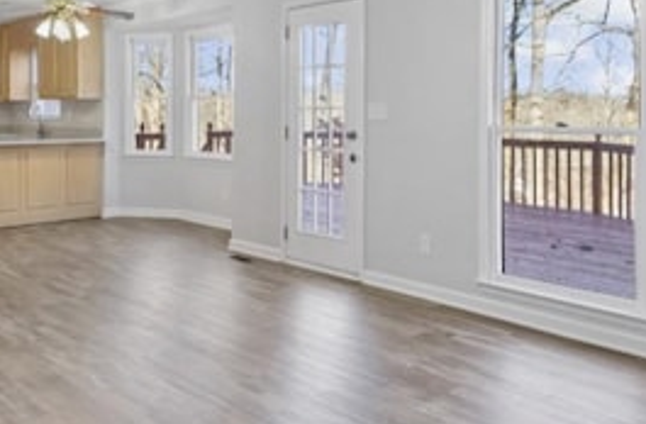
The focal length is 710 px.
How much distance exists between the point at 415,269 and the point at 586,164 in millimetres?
1356

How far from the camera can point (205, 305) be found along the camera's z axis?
4.77 metres

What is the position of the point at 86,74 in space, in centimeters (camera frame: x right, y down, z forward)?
(-278, -163, 815)

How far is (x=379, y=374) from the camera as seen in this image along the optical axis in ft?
11.8

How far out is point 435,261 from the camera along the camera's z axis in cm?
487

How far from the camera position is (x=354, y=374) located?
3583mm

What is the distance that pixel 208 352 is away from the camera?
12.7 ft

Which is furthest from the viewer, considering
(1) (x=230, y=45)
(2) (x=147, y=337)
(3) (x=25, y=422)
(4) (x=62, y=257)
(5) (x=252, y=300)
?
(1) (x=230, y=45)

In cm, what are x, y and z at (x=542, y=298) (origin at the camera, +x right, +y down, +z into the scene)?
(127, 47, 427)

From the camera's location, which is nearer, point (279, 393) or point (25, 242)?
point (279, 393)

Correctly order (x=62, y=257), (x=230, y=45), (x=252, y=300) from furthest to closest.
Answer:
(x=230, y=45)
(x=62, y=257)
(x=252, y=300)

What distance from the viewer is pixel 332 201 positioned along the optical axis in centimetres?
564

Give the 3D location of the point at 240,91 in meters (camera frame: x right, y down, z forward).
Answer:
(-0.77, -1.13, 6.46)

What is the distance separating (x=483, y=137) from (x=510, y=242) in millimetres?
682

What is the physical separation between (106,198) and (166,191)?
76 centimetres

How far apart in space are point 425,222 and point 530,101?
1.09 m

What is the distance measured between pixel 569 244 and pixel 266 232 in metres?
2.67

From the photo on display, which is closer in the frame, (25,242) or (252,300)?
(252,300)

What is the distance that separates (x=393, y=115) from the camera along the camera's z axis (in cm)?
502

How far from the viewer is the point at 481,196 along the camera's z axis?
177 inches

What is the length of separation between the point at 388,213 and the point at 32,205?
14.8 feet

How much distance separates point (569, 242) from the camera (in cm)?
457

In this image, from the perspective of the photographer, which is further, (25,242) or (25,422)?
(25,242)
